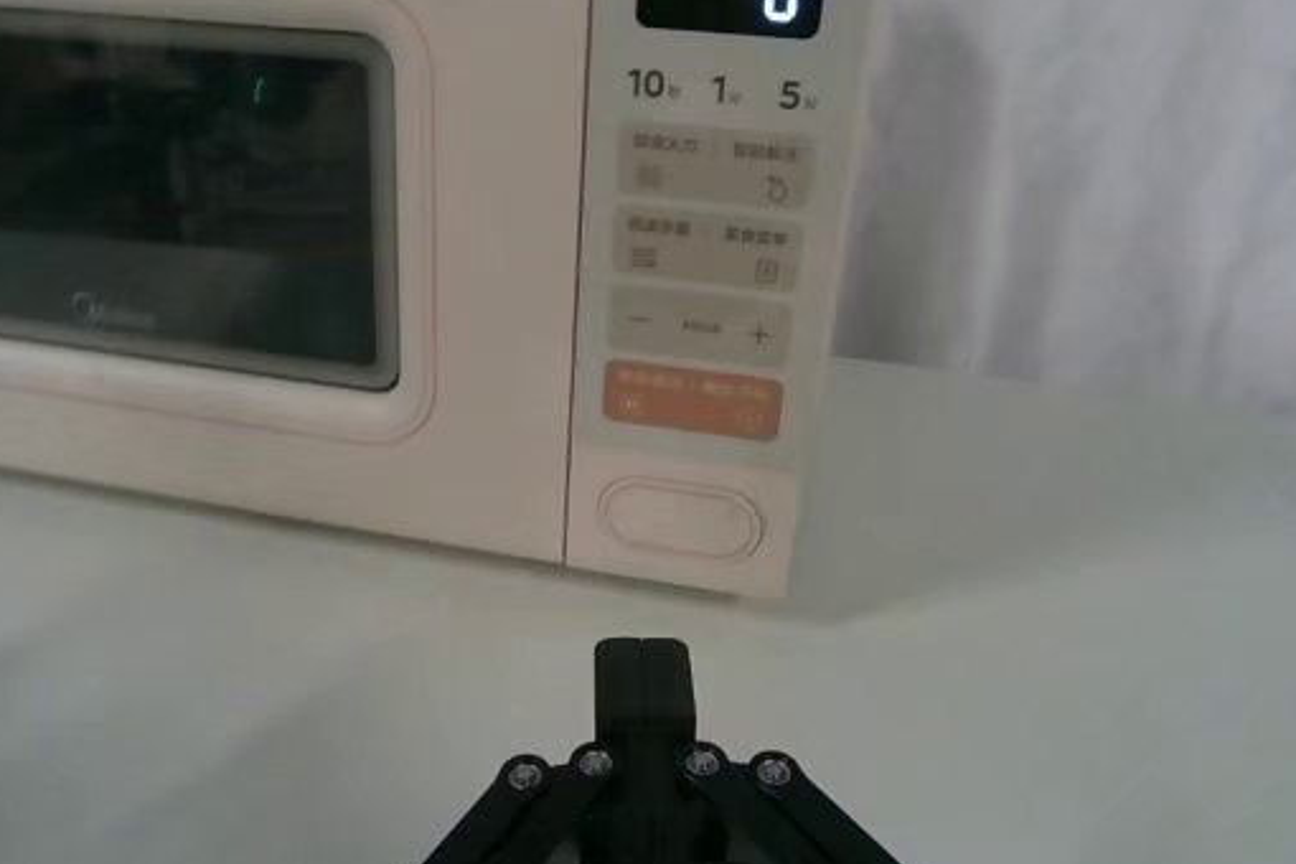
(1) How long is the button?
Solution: 0.059 metres.
